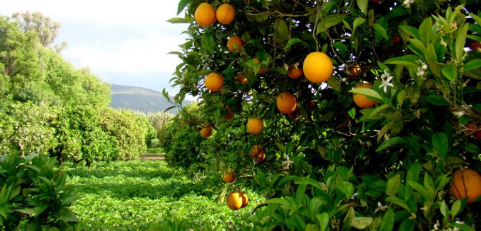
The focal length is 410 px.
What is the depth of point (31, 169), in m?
1.17
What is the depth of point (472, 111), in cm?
92.1
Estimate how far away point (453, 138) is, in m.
0.96
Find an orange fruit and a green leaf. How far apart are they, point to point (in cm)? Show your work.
Orange fruit: at (317, 67), depth ≈ 101.8 cm
Green leaf: at (404, 60), depth ≈ 92.8 cm
Difference across the image ≈ 18.0 cm
Depth difference = 101.8 - 92.8 = 9.0 cm
Total distance = √(difference across the image² + depth difference²) = √(18.0² + 9.0²) = 20.1 cm
